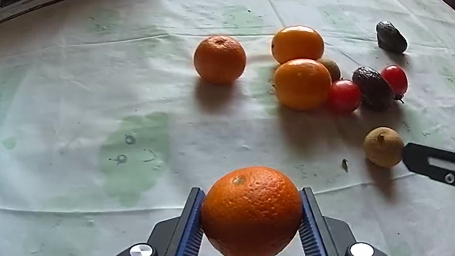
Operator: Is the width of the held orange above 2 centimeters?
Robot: Yes
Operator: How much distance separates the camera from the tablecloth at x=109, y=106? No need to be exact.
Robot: 20 centimeters
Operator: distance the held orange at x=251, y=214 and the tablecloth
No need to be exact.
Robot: 15 centimeters
